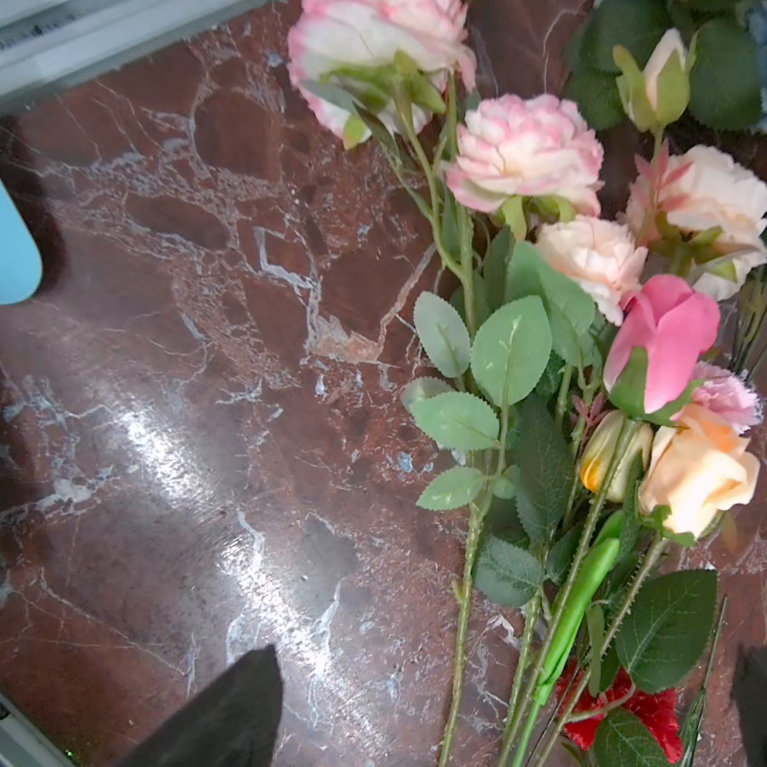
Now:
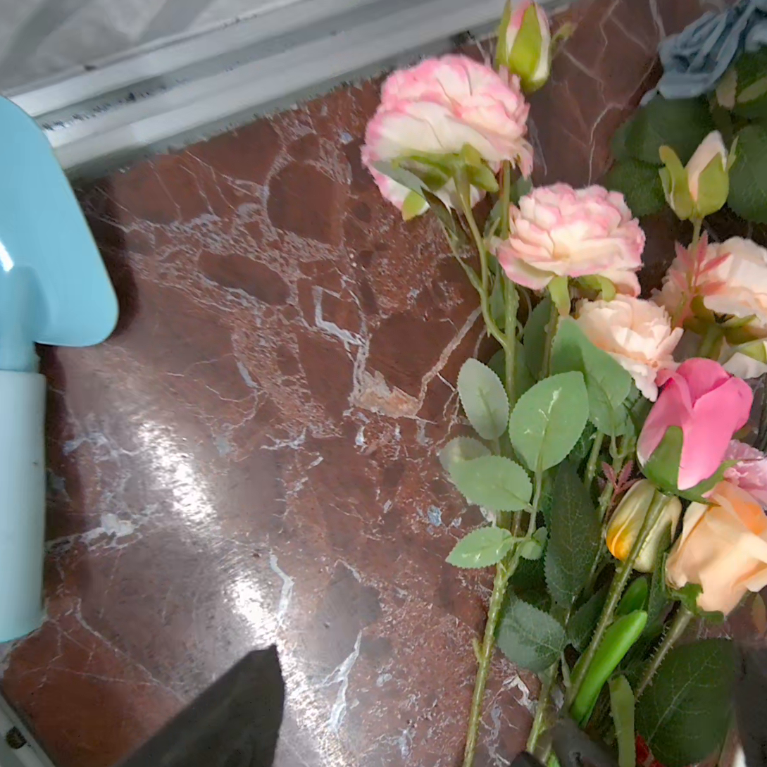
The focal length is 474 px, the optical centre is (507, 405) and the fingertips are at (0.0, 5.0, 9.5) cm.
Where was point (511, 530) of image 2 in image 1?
[482, 469]
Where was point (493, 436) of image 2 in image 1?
[456, 373]
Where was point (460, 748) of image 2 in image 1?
[449, 687]
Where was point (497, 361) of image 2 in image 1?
[457, 297]
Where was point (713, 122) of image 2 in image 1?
[671, 20]
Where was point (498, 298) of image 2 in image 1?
[451, 227]
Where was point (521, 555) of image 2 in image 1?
[494, 494]
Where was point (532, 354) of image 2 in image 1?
[493, 288]
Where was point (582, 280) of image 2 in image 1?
[538, 202]
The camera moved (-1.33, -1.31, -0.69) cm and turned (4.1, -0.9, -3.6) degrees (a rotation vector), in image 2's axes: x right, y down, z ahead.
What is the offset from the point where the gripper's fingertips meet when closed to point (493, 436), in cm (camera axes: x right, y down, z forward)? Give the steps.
In image 1: (456, 373)
Lens distortion: small, but non-square pixels can throw off triangulation
Depth by eye ≈ 22.9 cm
Right of the camera = (x - centre x) × depth / focal length = (493 - 507) × 22.9 / 474 = -0.7 cm
Down from the camera = (y - centre y) × depth / focal length = (436 - 405) × 22.9 / 474 = 1.5 cm
Offset = (right, down, depth) - fingertips = (-0.7, 1.5, 22.9) - (0.0, 5.0, 9.5) = (-0.7, -3.5, 13.4) cm
Is that point where the fingertips would close? no
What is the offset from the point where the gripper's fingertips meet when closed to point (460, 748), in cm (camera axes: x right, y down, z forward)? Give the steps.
In image 1: (449, 687)
Lens distortion: small
With the camera's turn undone = (449, 687) rotated by (-4.1, 0.9, 3.6) degrees = (435, 730)
Disparity in x = 435 - 460 = -25 px
Pixels from centre = 435 - 507 = -72 px
Depth = (focal length × move right - pixels from centre × move ahead) / disparity = (474 × (-1.33) - (-72) × (-0.69)) / (-25) = (-630.42 - 49.68) / (-25) = -680.1 / (-25) = 27.2 cm
Right of the camera ≈ -2.7 cm
Down from the camera ≈ 18.5 cm
Offset = (right, down, depth) - fingertips = (-2.7, 18.5, 27.2) - (0.0, 5.0, 9.5) = (-2.7, 13.5, 17.7) cm
Is that point where the fingertips would close? no
